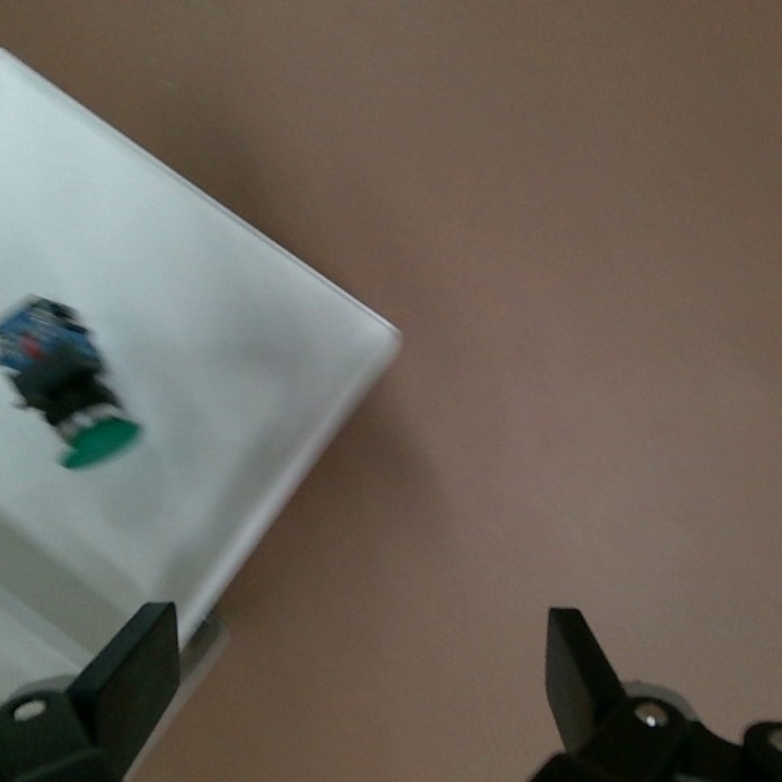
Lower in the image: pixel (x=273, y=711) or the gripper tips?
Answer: pixel (x=273, y=711)
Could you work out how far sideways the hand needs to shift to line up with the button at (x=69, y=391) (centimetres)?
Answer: left 15.0 centimetres
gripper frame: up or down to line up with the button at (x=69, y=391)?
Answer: up
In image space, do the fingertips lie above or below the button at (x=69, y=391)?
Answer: below
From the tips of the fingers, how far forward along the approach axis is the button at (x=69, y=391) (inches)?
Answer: 5.6 inches
